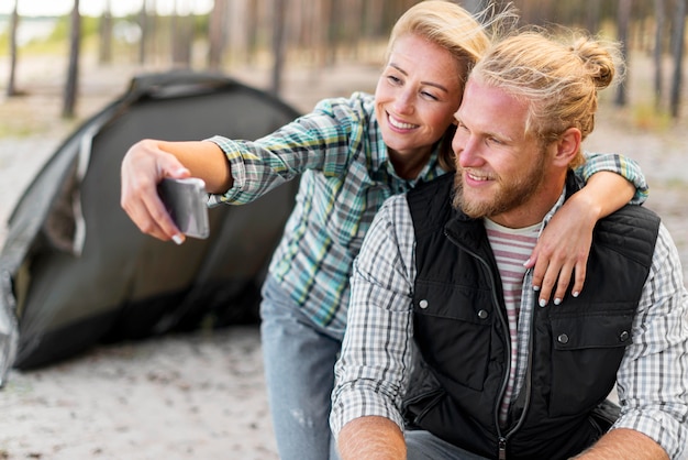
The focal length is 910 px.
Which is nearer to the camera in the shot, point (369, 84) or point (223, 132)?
point (223, 132)

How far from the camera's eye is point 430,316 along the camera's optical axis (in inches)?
69.7

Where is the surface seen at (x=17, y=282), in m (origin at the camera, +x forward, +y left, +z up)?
(3.36, 1.20, -0.19)

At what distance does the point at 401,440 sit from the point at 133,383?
2.00 m

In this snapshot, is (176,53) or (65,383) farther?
(176,53)

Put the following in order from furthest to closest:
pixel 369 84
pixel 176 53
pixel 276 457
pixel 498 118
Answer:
pixel 176 53, pixel 369 84, pixel 276 457, pixel 498 118

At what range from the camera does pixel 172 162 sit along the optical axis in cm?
146

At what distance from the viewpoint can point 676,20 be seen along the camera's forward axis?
5258 millimetres

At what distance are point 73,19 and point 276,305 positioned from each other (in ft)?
20.3

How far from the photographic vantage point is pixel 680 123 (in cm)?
548

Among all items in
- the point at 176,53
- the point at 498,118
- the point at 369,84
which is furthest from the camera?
the point at 176,53

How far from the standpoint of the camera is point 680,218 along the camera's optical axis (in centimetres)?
498

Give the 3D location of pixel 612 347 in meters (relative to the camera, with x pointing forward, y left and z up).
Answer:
(1.71, -0.50, -0.22)

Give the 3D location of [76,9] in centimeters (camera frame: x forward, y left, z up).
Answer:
(769, 225, 185)

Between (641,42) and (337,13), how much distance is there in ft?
18.9

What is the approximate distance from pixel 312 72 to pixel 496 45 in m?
7.11

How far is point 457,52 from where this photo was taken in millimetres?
1872

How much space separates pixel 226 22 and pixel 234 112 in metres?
5.89

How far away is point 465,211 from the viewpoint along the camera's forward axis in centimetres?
171

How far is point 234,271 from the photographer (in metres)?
3.79

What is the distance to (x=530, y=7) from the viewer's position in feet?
18.0

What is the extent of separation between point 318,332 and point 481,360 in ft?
1.89

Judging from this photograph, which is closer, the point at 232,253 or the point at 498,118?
the point at 498,118
